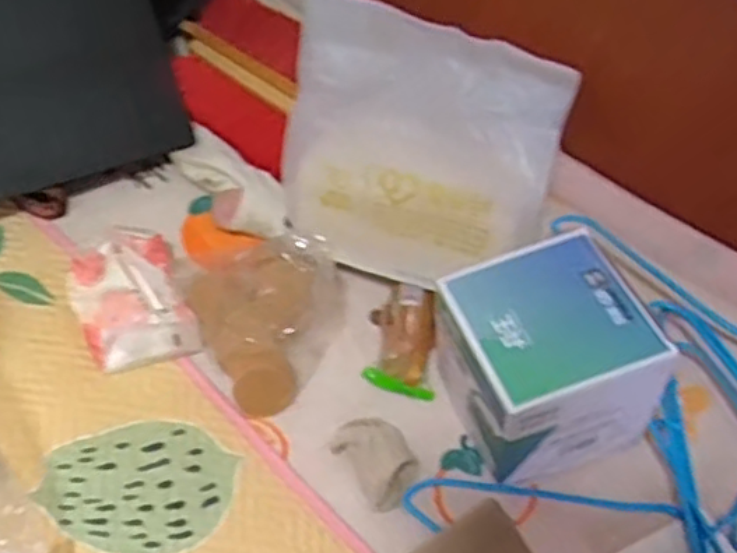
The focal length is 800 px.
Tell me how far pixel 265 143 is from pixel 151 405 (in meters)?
0.305

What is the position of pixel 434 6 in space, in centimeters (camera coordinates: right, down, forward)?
(6.8, -28.7, 87.7)

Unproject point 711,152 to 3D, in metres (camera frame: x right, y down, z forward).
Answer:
(0.348, -0.125, 0.859)

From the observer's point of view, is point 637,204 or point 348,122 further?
point 637,204

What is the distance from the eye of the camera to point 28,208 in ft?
2.518

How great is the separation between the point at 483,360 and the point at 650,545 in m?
0.199

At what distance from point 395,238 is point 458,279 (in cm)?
12.0

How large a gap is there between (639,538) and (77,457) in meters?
0.442

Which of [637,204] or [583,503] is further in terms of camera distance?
[637,204]

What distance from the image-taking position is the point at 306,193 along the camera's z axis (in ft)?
2.374

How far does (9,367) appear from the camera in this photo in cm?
66.5

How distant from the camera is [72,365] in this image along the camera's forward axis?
675 millimetres

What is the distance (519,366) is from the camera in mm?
573

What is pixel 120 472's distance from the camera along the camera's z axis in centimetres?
62.2

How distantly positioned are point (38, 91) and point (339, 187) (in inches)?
11.74

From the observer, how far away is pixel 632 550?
618 mm

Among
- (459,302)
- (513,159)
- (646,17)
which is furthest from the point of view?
(646,17)

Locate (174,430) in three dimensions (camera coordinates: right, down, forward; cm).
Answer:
(-16.1, 12.8, 64.7)

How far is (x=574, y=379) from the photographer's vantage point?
56.8 cm

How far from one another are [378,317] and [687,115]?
0.380 meters

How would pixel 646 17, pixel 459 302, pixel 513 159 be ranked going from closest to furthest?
1. pixel 459 302
2. pixel 513 159
3. pixel 646 17

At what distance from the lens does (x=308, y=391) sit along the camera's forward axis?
69.8 centimetres

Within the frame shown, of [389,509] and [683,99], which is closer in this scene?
[389,509]
